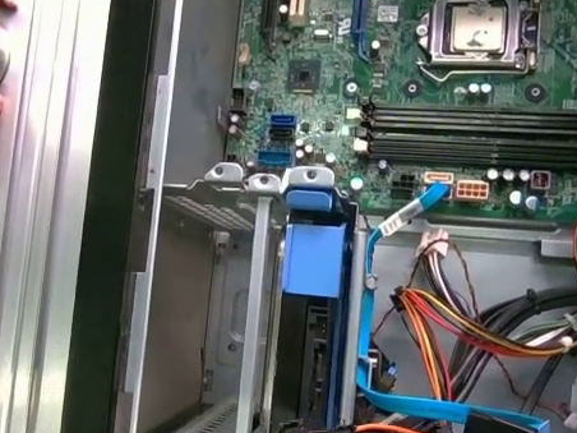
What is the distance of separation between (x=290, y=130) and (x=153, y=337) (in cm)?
16.5

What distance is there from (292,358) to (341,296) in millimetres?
30

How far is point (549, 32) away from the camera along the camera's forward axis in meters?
0.333

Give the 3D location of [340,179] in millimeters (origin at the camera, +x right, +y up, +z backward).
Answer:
(34, 24, -338)

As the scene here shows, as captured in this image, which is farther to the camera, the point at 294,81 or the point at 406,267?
the point at 294,81

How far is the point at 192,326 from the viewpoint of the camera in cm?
31.2

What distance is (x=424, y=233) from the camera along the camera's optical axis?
1.078 feet

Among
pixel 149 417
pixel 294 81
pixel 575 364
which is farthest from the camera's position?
pixel 294 81

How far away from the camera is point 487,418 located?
12.5 cm

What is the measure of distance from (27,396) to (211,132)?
0.242 m

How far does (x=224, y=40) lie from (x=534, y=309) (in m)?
0.251

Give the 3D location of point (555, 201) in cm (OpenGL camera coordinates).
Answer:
(16.5, 0.9, -31.6)

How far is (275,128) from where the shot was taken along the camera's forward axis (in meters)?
0.343

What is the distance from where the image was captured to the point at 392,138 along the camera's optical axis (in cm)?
33.0

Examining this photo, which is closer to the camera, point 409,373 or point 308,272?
point 308,272

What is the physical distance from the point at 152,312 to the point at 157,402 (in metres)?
0.047

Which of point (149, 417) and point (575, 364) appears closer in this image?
point (149, 417)

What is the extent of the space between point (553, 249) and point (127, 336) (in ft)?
0.859

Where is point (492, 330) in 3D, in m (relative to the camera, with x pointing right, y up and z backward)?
(0.110, -0.061, -0.269)

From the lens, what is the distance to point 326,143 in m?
0.343

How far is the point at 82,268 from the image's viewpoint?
0.608 feet

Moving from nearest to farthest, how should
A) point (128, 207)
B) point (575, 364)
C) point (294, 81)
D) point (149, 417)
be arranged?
point (128, 207) → point (149, 417) → point (575, 364) → point (294, 81)

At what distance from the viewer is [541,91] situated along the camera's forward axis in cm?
32.8
